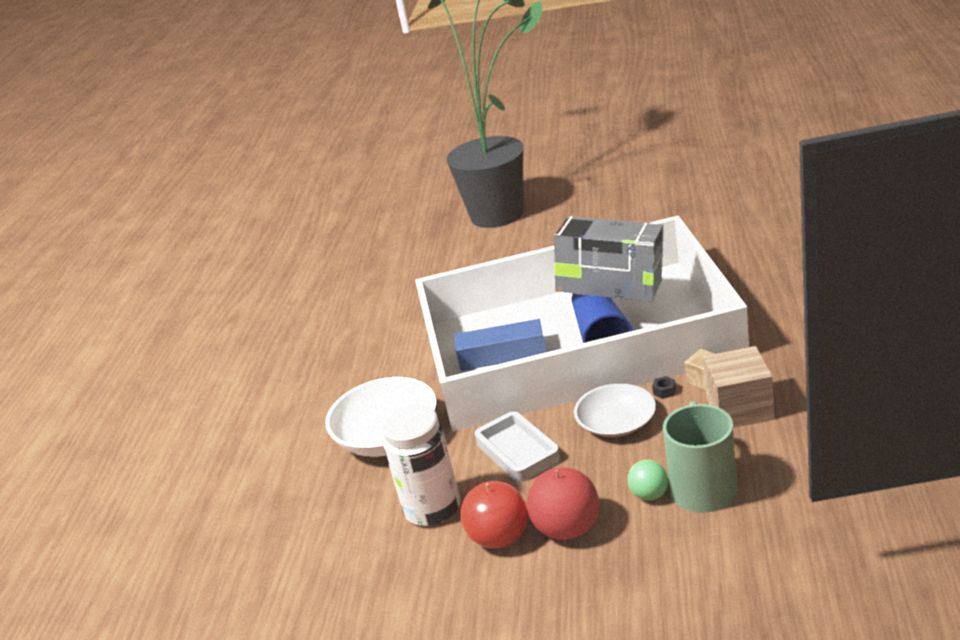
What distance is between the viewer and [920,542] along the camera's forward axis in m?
1.06

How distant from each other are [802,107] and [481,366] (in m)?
0.88

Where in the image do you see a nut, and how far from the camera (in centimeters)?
[664, 387], 131.2 centimeters

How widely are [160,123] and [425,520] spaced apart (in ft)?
5.33

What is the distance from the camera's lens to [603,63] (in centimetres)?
231.2

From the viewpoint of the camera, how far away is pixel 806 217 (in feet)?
2.78

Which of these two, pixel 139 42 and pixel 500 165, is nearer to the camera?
pixel 500 165

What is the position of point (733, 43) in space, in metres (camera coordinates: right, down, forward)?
(0.528, -0.576, 2.272)

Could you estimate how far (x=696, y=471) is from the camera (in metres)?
1.11

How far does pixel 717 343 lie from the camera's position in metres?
1.33

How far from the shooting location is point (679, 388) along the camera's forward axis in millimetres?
1327

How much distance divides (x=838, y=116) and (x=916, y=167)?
44.07 inches

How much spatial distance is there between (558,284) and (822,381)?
54.3 cm

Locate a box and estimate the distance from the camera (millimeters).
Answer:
[608,258], 1390 millimeters

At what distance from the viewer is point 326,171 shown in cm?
209.3

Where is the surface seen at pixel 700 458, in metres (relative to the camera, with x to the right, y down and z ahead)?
(0.223, 0.140, 1.103)

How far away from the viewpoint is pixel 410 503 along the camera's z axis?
1.18 metres

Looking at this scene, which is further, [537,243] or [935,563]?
[537,243]

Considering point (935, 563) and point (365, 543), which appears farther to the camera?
point (365, 543)
